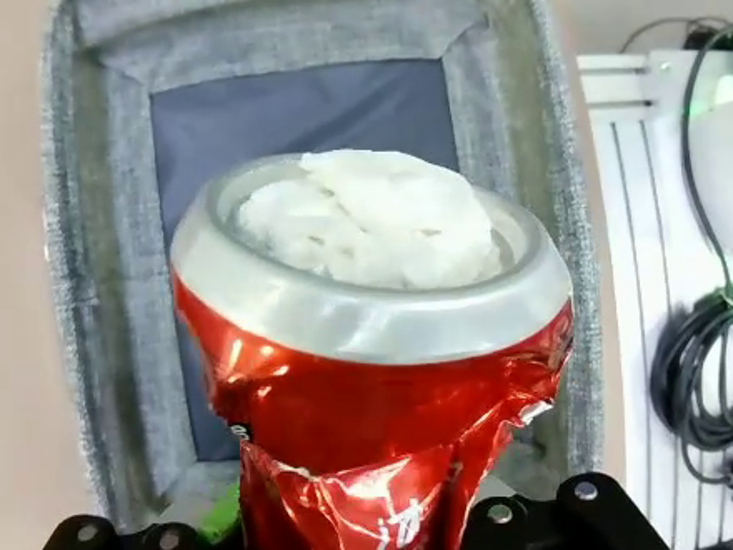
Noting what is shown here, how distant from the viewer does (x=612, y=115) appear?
1.559 feet

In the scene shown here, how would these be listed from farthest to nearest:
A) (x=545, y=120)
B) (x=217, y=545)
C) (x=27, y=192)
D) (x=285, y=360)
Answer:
(x=27, y=192), (x=545, y=120), (x=217, y=545), (x=285, y=360)

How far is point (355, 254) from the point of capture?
0.294ft

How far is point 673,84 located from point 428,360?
49.8 cm

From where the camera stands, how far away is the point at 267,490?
0.316ft

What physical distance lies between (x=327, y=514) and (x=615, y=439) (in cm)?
29.2

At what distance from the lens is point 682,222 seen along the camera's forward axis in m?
0.475

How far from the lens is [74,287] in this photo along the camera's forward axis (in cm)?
23.4

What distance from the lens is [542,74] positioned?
0.252m

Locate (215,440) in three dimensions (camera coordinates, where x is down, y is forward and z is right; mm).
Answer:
(88, 305, -79)

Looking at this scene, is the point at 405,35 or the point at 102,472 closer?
the point at 102,472

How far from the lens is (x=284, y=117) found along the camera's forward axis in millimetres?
309

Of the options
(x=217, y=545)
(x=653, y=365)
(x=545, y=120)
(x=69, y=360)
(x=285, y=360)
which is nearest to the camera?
(x=285, y=360)

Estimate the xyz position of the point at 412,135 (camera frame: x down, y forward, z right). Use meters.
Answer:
(-0.074, 0.315, 0.025)

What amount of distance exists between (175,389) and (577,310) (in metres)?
0.203

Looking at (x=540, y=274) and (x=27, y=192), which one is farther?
(x=27, y=192)

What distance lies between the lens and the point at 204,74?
0.303 m

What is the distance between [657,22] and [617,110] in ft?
3.184

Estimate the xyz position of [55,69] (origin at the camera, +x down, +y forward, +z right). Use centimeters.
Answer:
(-9.2, 22.9, -13.4)

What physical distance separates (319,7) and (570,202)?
15.8 cm

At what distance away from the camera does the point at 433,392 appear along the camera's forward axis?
86mm
